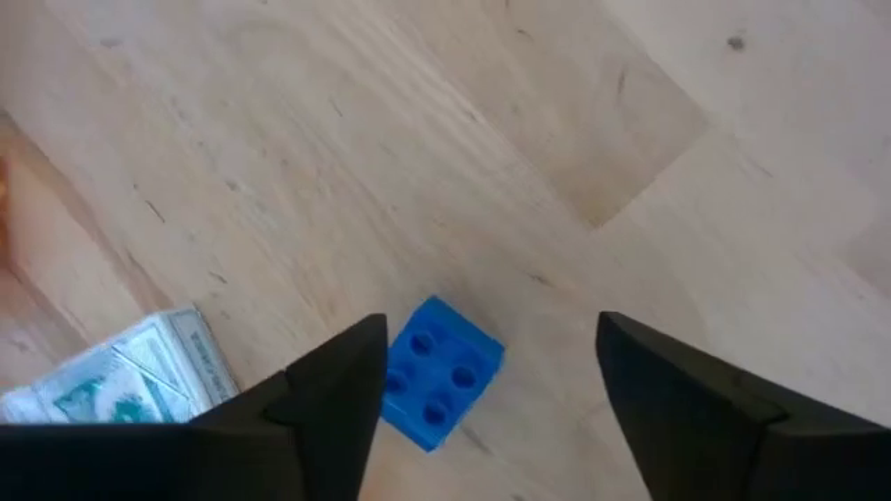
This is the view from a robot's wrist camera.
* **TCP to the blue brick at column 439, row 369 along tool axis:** 1.5 cm
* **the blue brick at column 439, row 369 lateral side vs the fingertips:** left
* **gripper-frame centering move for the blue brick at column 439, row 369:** left 1.3 cm, then down 2.2 cm
